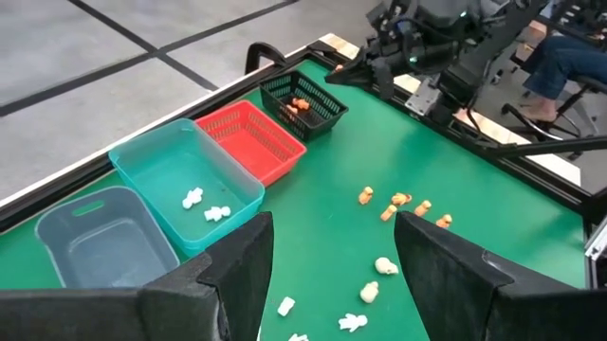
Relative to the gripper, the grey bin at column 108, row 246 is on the left.
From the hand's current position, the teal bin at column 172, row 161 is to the left.
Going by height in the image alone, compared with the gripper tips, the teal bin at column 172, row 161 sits higher.
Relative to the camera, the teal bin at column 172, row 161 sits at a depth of 485 mm.
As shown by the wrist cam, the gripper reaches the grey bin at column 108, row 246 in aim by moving down.
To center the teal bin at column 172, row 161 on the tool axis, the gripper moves 224 mm to the left and 92 mm down.
